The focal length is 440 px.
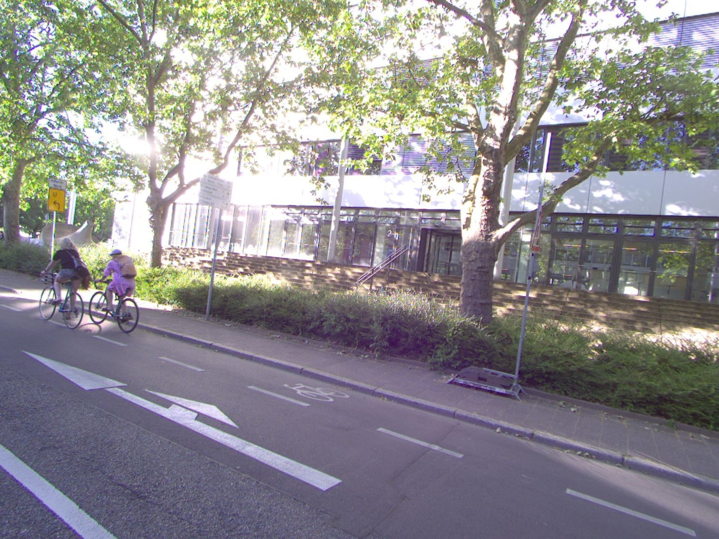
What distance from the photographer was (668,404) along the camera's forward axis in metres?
6.81

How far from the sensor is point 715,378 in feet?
22.7

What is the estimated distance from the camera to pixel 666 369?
7.62 metres

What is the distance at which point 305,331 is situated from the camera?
32.7 feet

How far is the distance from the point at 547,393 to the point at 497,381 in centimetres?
93

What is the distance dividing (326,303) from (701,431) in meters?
6.41

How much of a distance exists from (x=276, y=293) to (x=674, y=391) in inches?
326

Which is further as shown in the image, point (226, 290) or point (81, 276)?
point (226, 290)

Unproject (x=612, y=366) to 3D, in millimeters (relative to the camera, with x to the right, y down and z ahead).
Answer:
(4371, 1619, 7850)

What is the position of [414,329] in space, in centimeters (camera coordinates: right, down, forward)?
(106, 113, 866)

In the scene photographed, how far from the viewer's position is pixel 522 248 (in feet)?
68.9

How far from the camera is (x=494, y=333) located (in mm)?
8557

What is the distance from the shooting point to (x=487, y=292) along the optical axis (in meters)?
8.71

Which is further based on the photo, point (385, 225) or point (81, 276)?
point (385, 225)

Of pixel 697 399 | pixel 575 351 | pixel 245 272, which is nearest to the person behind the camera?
pixel 697 399

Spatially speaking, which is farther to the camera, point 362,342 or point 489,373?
point 362,342

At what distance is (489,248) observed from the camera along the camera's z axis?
28.5 ft

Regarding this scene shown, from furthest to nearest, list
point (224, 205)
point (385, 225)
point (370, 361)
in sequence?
1. point (385, 225)
2. point (224, 205)
3. point (370, 361)

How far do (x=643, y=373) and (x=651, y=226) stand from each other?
51.1 ft

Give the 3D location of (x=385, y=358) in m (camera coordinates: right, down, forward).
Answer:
(0.51, 1.71, 8.80)

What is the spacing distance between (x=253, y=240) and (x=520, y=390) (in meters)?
34.5

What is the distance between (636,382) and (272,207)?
23.6 metres

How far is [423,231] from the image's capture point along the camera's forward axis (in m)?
23.1
